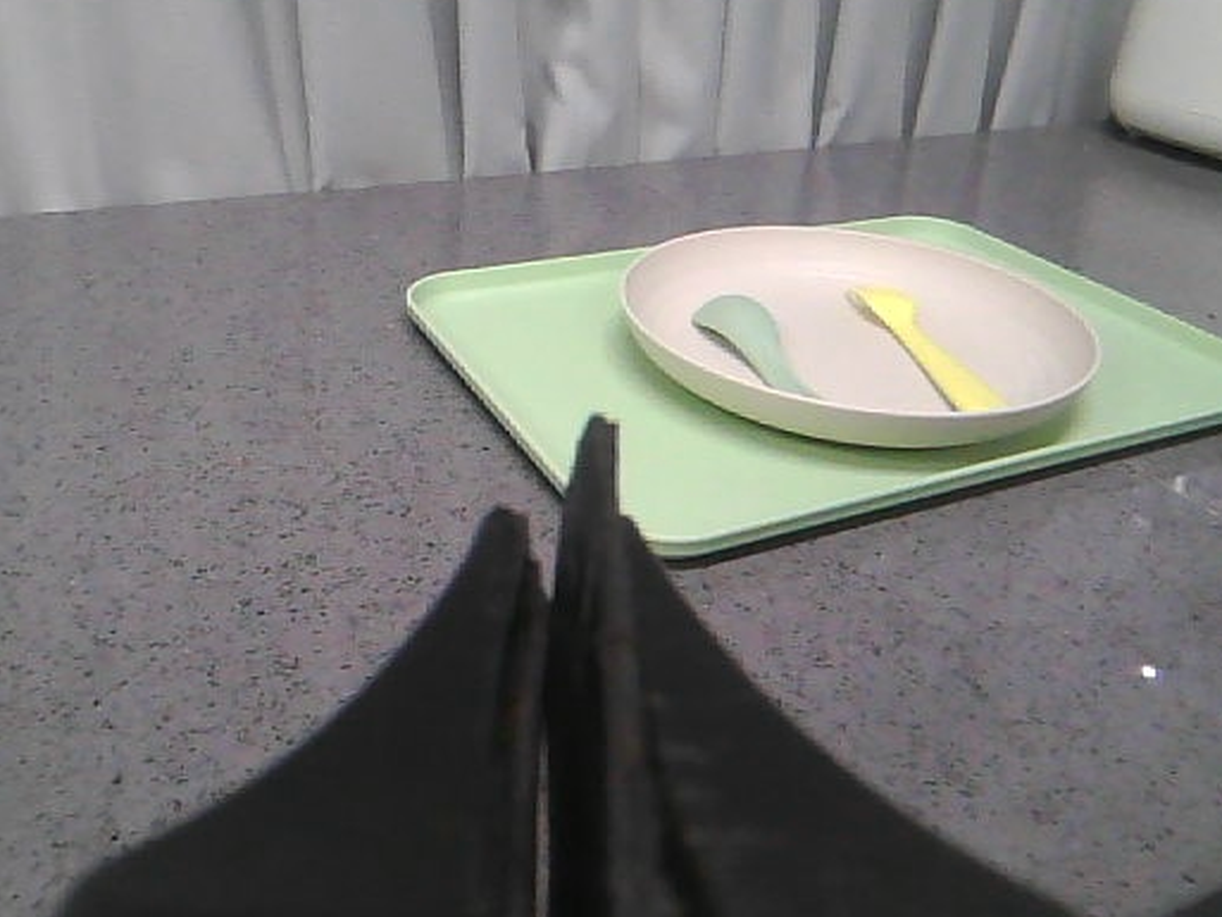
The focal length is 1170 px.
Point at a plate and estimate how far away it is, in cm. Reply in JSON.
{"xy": [984, 313], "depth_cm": 61.0}
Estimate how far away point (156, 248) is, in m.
0.681
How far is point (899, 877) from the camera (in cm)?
6.1
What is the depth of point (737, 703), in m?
0.082
